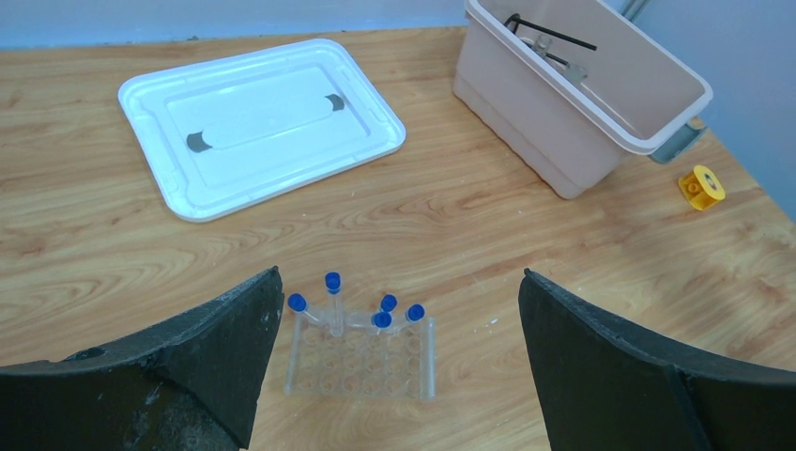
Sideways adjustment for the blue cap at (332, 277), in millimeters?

From here, 60 millimeters left.

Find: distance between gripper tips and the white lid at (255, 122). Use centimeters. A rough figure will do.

Something like 43 centimeters.

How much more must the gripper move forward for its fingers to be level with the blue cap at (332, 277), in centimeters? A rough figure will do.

Looks like 10 centimeters.

